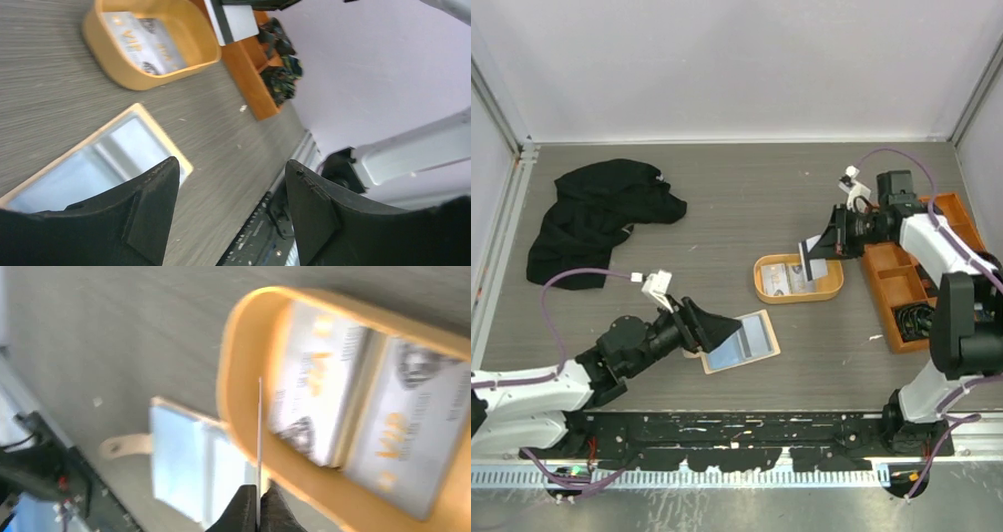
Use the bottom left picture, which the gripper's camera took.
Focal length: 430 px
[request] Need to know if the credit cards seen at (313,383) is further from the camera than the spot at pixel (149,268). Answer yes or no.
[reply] No.
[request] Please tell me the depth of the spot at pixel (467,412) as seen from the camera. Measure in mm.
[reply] 187 millimetres.
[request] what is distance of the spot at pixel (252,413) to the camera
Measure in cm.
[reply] 27.3 centimetres.
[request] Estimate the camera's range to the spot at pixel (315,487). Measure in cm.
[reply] 23.2 centimetres.
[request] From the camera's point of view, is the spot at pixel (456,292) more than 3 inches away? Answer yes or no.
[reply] Yes.
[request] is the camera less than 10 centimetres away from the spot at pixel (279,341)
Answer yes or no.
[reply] No.
